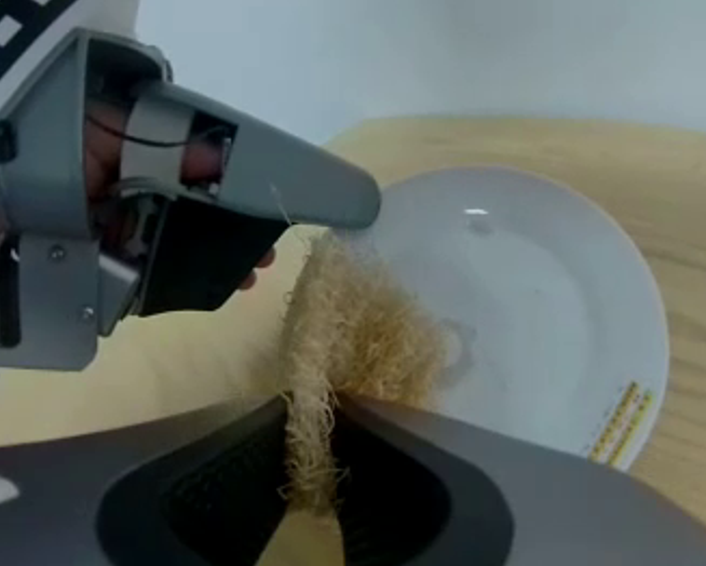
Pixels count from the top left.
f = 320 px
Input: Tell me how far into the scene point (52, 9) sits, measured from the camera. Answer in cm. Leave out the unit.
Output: 4.5
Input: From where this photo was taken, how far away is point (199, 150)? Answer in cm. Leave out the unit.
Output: 9.3
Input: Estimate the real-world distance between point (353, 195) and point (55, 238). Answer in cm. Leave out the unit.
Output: 10.8
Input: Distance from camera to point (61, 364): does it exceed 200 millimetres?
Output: no
